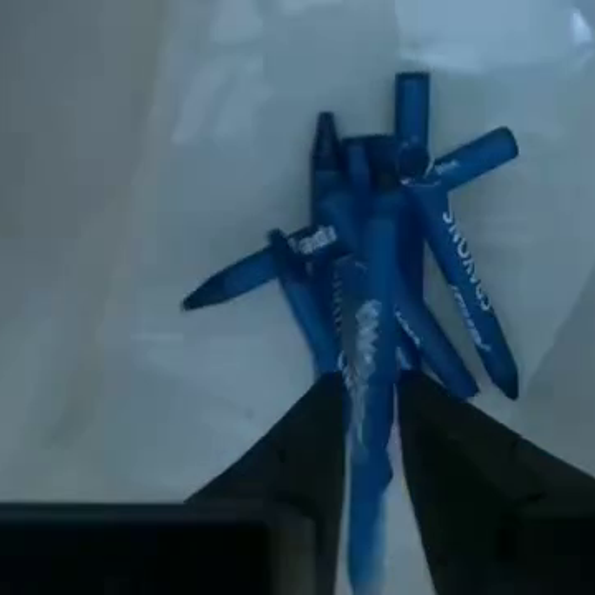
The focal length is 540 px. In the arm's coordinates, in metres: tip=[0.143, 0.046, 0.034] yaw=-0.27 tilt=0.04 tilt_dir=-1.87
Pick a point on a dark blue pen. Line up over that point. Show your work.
Dark blue pen: pixel (362, 372)
Going straight down, the gripper lands at: (367, 377)
Offset right in the image ~ -0.001 m
Offset up in the image ~ 0.000 m
Image right, in the arm's axes = (cos(yaw), sin(yaw)) = (cos(-0.27), sin(-0.27)) = (0.964, -0.267)
Image up, in the arm's axes = (-sin(yaw), cos(yaw)) = (0.267, 0.964)
Move = offset right * image right + offset up * image up = -0.001 * (0.964, -0.267) + 0.000 * (0.267, 0.964) = (-0.001, 0.000) m
New position = tip + move = (0.143, 0.046) + (-0.001, 0.000) = (0.142, 0.046) m
Length of the move = sqrt((-0.001)**2 + 0.000**2) = 0.001 m
Lined up before the move (within 0.02 m)? 0.001 < 0.02, so yes
